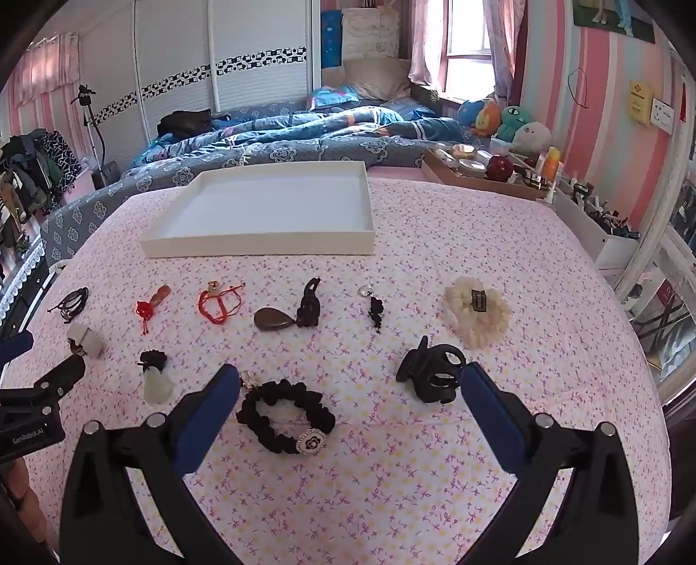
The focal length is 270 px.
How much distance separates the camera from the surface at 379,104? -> 190.8 cm
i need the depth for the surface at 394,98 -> 190.4 cm
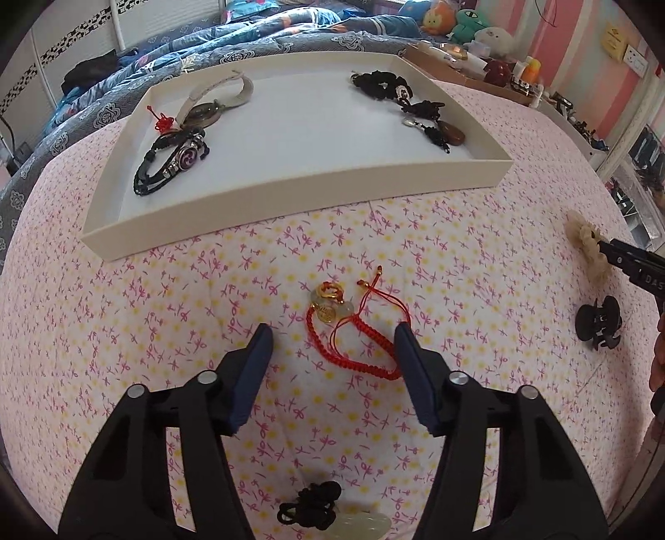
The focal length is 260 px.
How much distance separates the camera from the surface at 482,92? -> 31.1 cm
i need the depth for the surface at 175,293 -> 13.0 cm
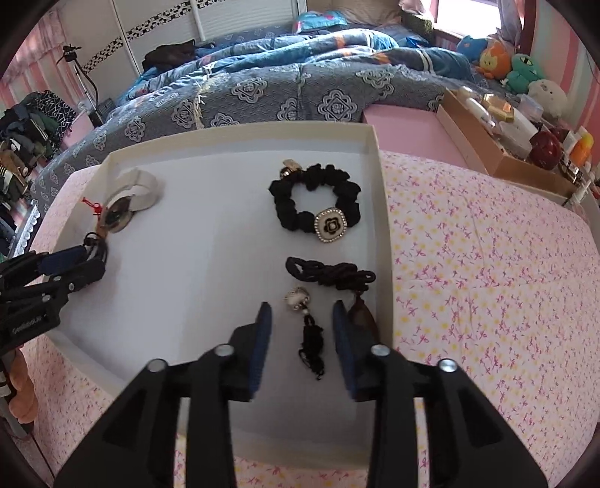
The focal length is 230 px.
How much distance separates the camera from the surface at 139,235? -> 17.9 cm
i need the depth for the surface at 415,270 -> 14.5 cm
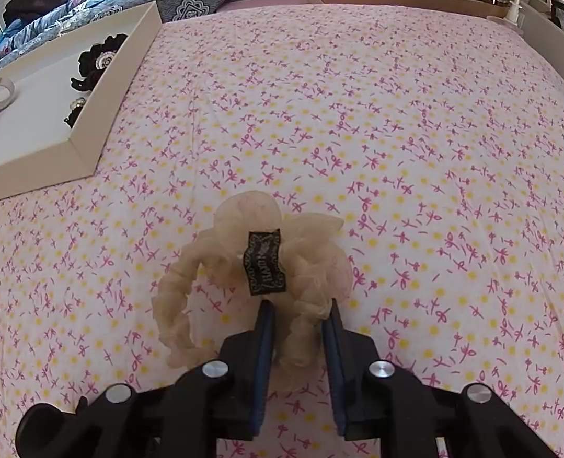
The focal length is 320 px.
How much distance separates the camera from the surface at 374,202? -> 15.3 cm
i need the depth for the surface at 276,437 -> 10.5 cm
